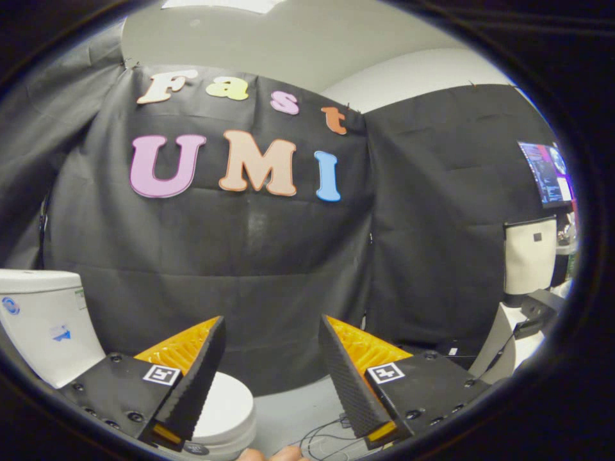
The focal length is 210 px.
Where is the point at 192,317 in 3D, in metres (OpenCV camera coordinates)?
(-0.389, 0.350, 0.588)

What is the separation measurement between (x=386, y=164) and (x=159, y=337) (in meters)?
1.55

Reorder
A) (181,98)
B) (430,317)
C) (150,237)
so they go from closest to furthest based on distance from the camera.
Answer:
1. (150,237)
2. (181,98)
3. (430,317)

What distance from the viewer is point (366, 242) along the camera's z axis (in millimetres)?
1122

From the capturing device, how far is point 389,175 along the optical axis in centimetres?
120.3

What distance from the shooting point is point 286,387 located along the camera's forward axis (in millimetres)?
724

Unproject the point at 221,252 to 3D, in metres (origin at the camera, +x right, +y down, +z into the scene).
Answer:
(-0.301, 0.089, 0.689)

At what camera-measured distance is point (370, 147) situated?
4.282 feet

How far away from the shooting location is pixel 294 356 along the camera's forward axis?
0.78m

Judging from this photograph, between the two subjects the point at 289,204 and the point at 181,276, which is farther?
the point at 289,204

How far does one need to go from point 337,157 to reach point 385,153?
0.41 meters

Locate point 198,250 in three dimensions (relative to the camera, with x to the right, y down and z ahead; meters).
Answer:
(-0.369, 0.078, 0.646)

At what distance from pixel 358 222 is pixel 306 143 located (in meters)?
0.54

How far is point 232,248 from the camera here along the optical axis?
2.337ft

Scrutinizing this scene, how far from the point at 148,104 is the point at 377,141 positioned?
1365mm

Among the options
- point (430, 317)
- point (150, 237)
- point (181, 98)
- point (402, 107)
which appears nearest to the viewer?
point (150, 237)

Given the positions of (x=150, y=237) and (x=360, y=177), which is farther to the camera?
(x=360, y=177)

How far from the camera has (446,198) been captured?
3.203ft

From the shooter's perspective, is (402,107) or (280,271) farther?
(402,107)

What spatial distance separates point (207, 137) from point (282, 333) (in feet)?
3.15

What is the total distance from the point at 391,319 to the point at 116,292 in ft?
4.43

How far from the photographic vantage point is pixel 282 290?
2.651ft

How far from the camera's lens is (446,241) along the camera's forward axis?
96.0 centimetres
